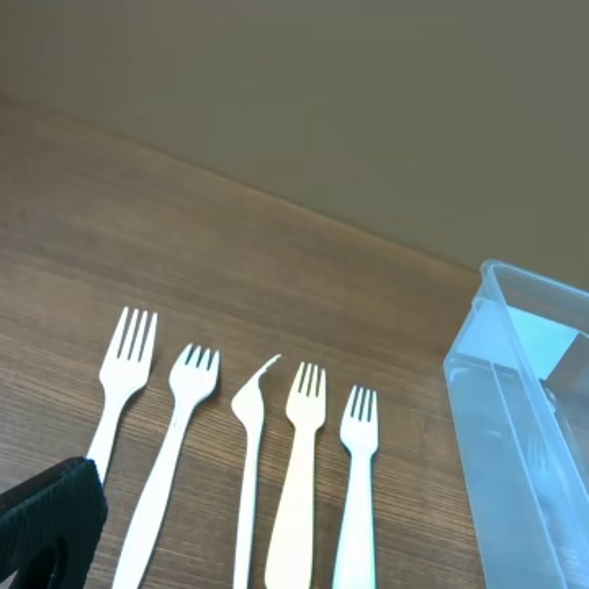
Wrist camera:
Distance from the jaw tips to the white plastic fork @ (125, 365) along the approach axis? Roughly is fine. 200 mm
How much left-right adjustment before the fingers are lined up with the white plastic fork @ (125, 365)? Roughly is fine. left 142 mm
